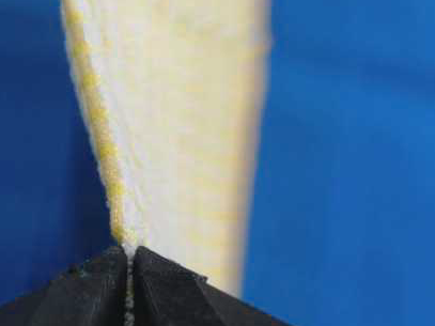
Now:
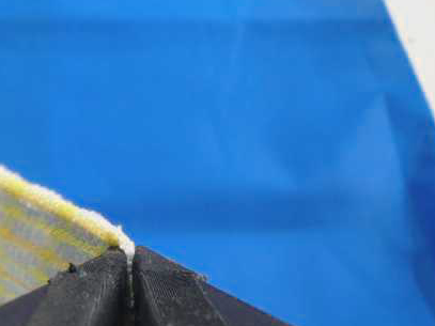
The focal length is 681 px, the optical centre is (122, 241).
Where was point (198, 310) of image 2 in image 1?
on the gripper
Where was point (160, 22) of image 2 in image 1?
out of view
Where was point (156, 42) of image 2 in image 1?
out of view
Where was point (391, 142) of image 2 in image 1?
out of view
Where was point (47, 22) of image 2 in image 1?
out of view
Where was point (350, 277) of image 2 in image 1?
out of view
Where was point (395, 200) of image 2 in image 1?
out of view
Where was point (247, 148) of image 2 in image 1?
out of view
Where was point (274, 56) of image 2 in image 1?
out of view
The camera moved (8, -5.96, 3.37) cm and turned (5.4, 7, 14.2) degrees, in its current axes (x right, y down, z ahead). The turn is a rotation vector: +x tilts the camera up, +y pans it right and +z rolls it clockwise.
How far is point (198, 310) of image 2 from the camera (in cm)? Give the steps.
Match in image 1: it moves with the camera, so can't triangulate
Estimated depth: about 10.1 cm
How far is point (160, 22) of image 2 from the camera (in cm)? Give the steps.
Match in image 1: out of view, so can't triangulate
Estimated depth: about 39.7 cm
